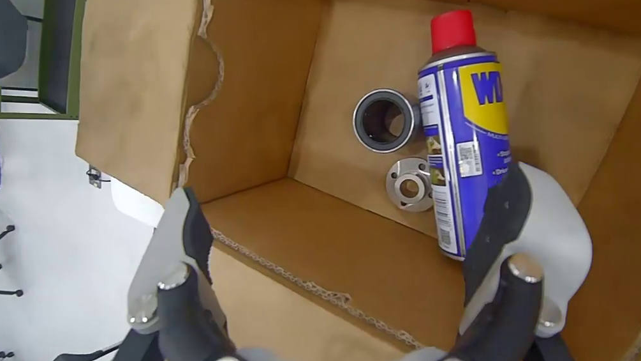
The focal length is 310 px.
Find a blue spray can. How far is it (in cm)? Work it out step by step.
Location: (467, 134)
Edge pixels: (426, 139), (508, 129)
Span in the image = sqrt((508 - 426)^2 + (139 - 129)^2) = 83 px
Real span: about 6.2 cm
Depth = focal length * real span / span in the image = 310 * 6.2 / 83 = 23.2 cm
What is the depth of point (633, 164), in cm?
18.9
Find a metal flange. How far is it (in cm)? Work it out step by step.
Location: (409, 184)
Edge pixels: (404, 158), (412, 212)
Span in the image = sqrt((412 - 404)^2 + (212 - 158)^2) = 55 px
Real span: about 5.6 cm
Depth = focal length * real span / span in the image = 310 * 5.6 / 55 = 31.6 cm
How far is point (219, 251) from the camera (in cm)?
22.3
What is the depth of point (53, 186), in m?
1.812
